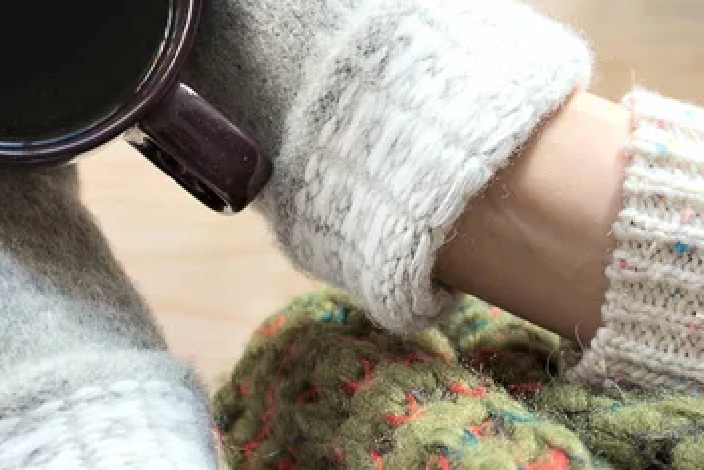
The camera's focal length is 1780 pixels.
the depth at the mug handle?
[a] 21.3 cm [b] 42.7 cm
-> b
What's the camera depth reading for the dark brown mug?
[a] 21.7 cm [b] 45.1 cm [c] 10.4 cm
-> b
Give me the direct distance from the knitted glove cuff at (413, 131) to the mug rim at (143, 90).
[a] 6.7 cm [b] 1.9 cm [c] 3.6 cm [d] 1.0 cm
-> a
depth from camera for the gray knitted mitten at (332, 28)
[a] 200.1 cm [b] 74.4 cm [c] 45.4 cm [d] 122.0 cm
-> c
What's the distance from my viewpoint to the mug rim?
[a] 26.6 cm [b] 43.9 cm
-> b
